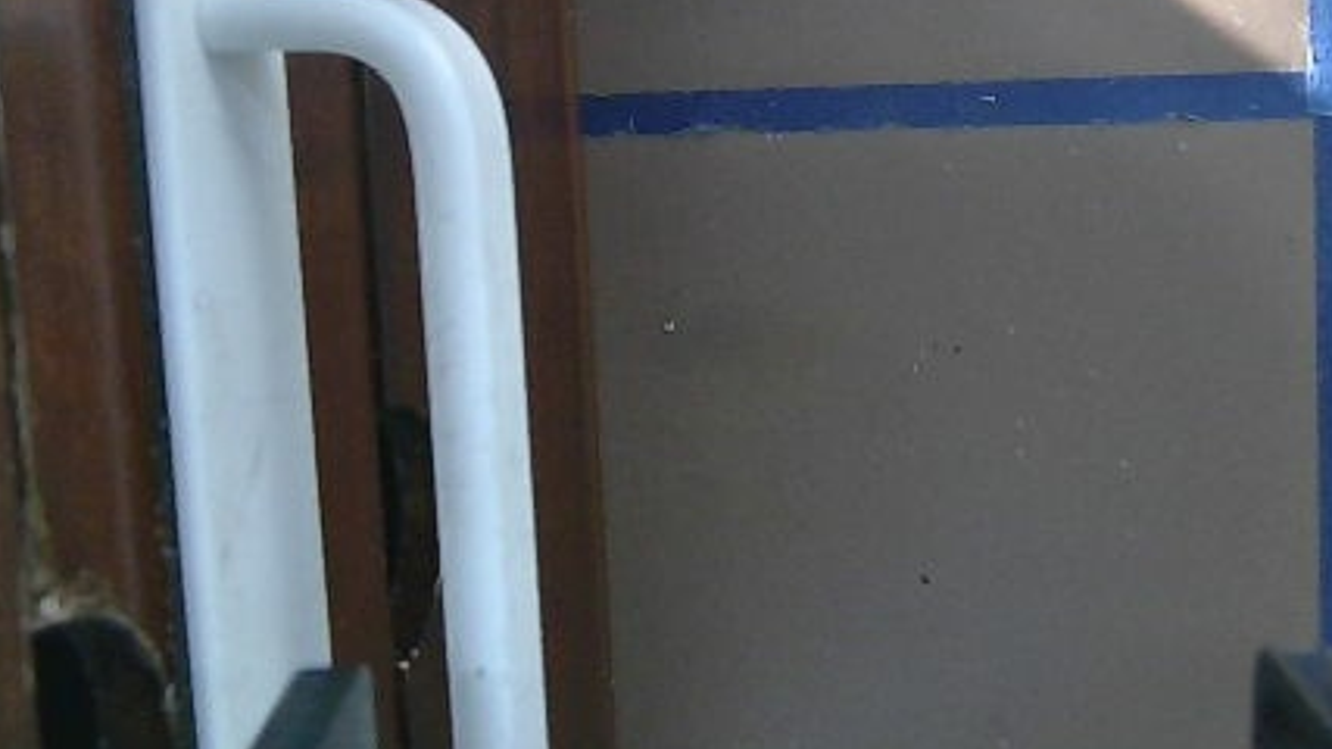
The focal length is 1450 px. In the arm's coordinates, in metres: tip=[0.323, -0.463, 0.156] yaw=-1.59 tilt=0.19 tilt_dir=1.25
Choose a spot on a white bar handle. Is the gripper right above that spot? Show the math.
White bar handle: at (213, 17)
Where the gripper would land: (892, 392)
Error right in the picture ≈ -0.061 m
Error up in the picture ≈ 0.075 m
Picture right, in the arm's axes = (cos(yaw), sin(yaw)) = (cos(-1.59), sin(-1.59)) = (-0.019, -1.000)
Picture up, in the arm's axes = (-sin(yaw), cos(yaw)) = (1.000, -0.019)
Move = error right * picture right + error up * picture up = -0.061 * (-0.019, -1.000) + 0.075 * (1.000, -0.019) = (0.076, 0.060) m
Goal = tip + move = (0.323, -0.463) + (0.076, 0.060) = (0.399, -0.403) m
Distance to move = sqrt(0.076^2 + 0.060^2) = 0.097 m
Lined up (within 0.02 m)? 0.097 >= 0.02, so no
